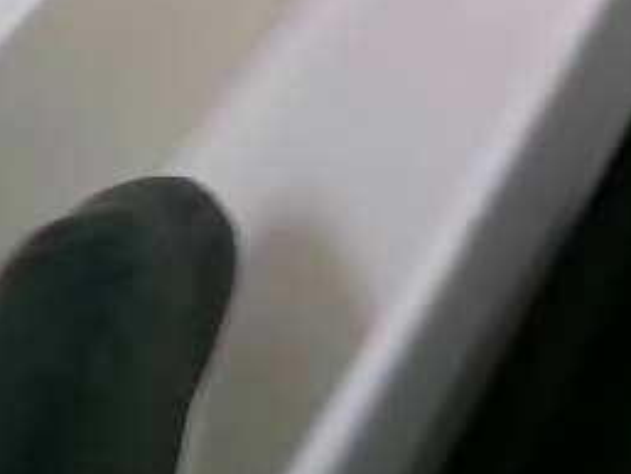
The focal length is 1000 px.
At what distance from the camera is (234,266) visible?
3.76 inches

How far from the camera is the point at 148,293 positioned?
0.258 feet

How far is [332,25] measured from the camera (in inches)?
5.59

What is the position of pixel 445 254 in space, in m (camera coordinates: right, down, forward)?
(0.010, 0.001, 0.078)

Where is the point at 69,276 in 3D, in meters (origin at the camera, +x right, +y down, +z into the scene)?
(-0.018, 0.003, 0.077)

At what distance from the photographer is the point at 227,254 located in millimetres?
93

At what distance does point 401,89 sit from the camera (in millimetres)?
131

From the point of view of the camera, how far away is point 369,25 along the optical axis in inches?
5.51

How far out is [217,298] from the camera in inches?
3.45

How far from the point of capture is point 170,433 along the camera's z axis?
71 mm

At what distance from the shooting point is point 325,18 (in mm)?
143
